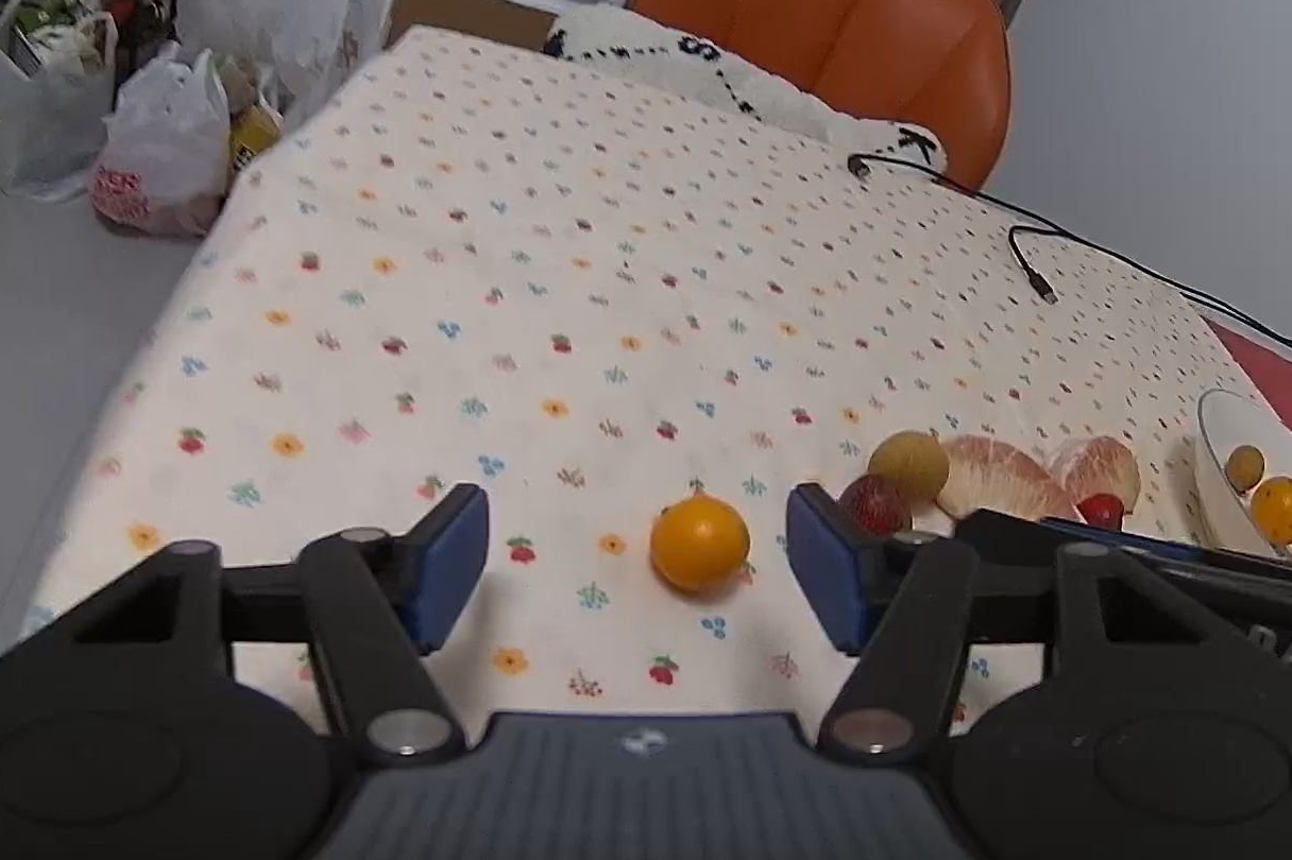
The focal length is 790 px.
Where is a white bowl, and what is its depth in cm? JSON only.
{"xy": [1230, 420], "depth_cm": 37.0}
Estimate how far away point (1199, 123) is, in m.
1.131
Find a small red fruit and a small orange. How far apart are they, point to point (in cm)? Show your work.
Small red fruit: pixel (1101, 502), depth ≈ 26.9 cm
Small orange: pixel (699, 540), depth ≈ 19.3 cm
Difference in the image plane ≈ 16.7 cm
Depth difference = 26.9 - 19.3 = 7.6 cm
Distance = √(difference in the image plane² + depth difference²) = √(16.7² + 7.6²) = 18.3 cm
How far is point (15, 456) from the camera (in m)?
0.845
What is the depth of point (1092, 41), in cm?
143.0
